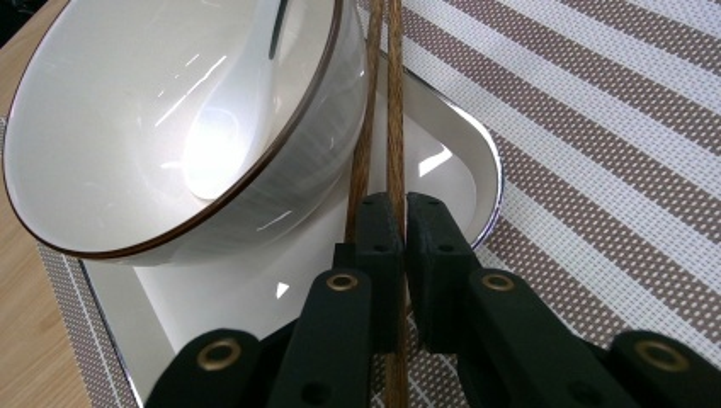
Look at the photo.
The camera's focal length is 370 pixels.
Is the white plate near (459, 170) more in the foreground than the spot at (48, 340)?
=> Yes.
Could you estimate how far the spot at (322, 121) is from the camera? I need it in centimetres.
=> Roughly 8.6cm.
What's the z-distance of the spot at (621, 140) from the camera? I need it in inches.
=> Roughly 4.8in.
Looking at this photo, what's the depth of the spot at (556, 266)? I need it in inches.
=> Roughly 4.6in.
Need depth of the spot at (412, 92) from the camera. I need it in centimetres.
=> Roughly 13.0cm.
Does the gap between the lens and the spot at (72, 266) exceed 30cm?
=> No.
